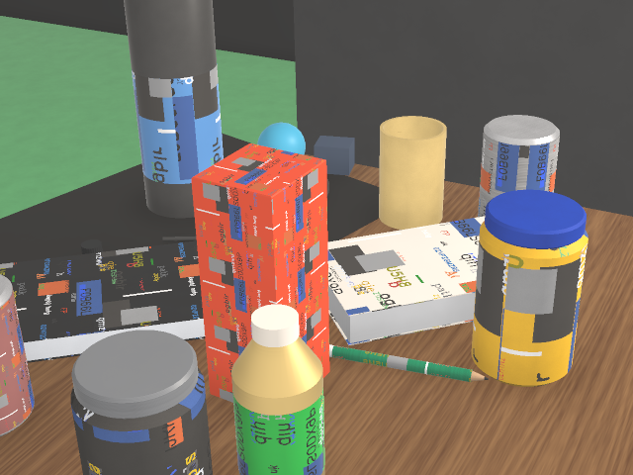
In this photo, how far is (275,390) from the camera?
59.2 cm

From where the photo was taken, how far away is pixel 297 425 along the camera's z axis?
1.984 feet

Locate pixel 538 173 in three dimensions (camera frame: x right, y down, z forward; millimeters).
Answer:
(216, -62, 927)

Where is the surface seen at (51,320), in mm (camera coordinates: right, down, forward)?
(-224, 70, 808)

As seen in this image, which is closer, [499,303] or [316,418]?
[316,418]

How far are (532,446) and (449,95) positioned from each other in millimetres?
758

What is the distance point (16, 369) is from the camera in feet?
2.288

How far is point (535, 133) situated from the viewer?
3.037ft

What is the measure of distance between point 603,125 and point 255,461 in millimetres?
828

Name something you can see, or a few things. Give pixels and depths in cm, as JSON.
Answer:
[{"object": "bottle", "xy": [278, 399], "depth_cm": 59.2}, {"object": "box", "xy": [260, 250], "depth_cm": 65.5}]

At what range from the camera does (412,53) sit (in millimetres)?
1356

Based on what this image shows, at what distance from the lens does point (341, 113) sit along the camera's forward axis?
4.772ft

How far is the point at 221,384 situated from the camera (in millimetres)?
736

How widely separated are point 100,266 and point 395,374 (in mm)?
303

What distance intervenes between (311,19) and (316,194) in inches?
30.91

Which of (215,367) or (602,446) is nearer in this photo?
(602,446)

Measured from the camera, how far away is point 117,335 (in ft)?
1.989
